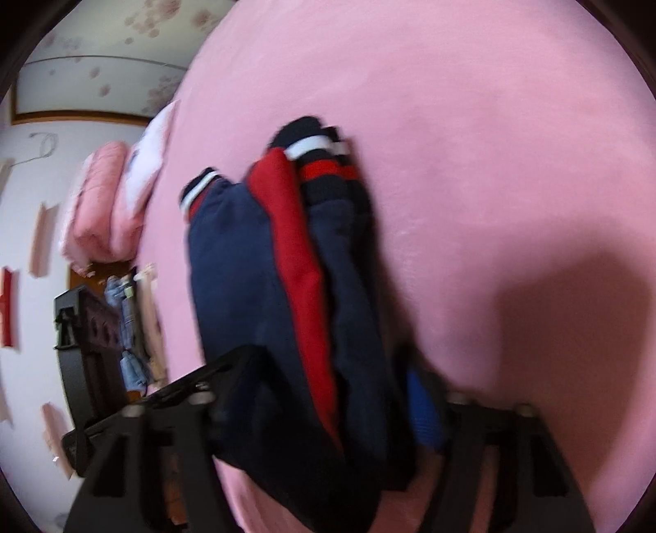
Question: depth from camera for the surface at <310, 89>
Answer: Somewhere near 11.8 cm.

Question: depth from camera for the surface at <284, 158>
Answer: Somewhere near 9.7 cm.

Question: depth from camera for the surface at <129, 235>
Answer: Somewhere near 96.2 cm.

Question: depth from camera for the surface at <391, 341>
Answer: Somewhere near 8.9 cm.

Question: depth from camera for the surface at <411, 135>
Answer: Somewhere near 7.9 cm.

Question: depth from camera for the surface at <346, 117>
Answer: Somewhere near 10.1 cm.

